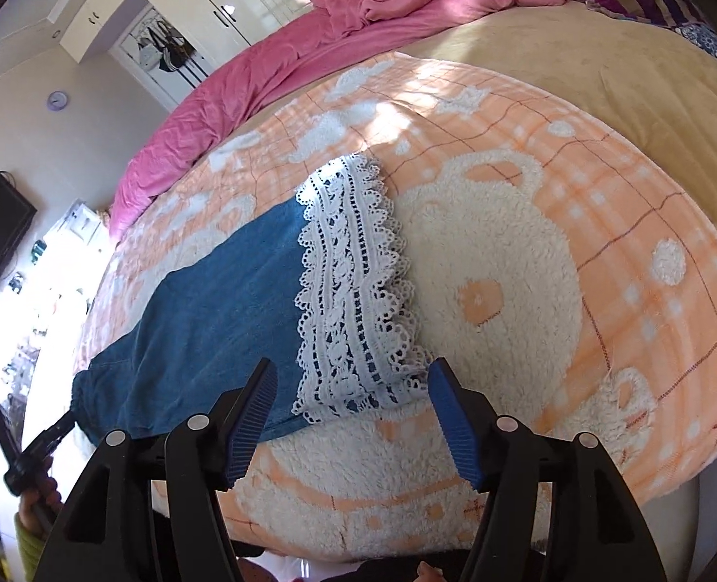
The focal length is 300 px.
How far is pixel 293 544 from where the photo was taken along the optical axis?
127 millimetres

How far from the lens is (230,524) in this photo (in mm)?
152

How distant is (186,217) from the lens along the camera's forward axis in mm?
481

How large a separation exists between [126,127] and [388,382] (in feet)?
11.06

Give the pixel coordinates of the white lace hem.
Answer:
(355,293)

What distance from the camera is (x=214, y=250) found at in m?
0.30

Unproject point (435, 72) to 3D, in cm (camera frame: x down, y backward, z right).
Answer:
(-30.1, -32.0, 10.9)

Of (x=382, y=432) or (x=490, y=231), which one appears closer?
(x=382, y=432)

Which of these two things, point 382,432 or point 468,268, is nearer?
point 382,432

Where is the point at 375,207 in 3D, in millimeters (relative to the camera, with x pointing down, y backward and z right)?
(-56, -193, 11)

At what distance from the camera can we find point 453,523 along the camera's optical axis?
98 millimetres

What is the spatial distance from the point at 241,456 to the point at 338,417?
76mm

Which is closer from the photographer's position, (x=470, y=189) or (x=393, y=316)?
(x=393, y=316)

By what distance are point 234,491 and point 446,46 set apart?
0.66 m

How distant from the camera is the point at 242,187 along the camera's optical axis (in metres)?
0.39

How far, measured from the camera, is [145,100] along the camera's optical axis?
87.09 inches

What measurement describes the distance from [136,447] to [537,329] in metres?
0.16

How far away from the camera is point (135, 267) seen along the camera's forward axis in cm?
52.9
